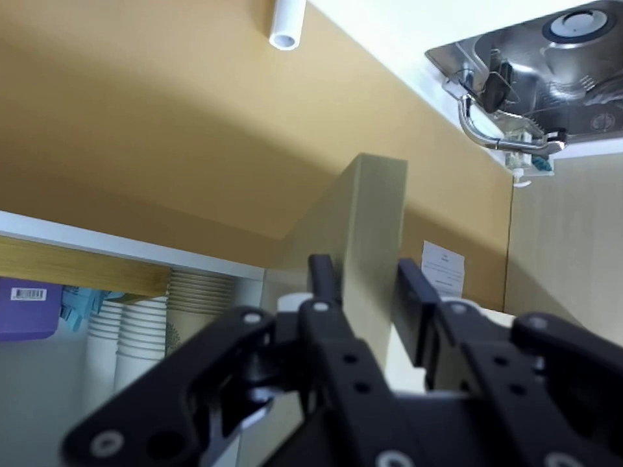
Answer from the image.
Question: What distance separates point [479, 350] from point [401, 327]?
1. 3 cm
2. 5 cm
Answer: 2

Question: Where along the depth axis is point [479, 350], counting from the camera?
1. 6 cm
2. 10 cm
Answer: 2

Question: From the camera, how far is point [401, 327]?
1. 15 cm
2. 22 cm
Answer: 1

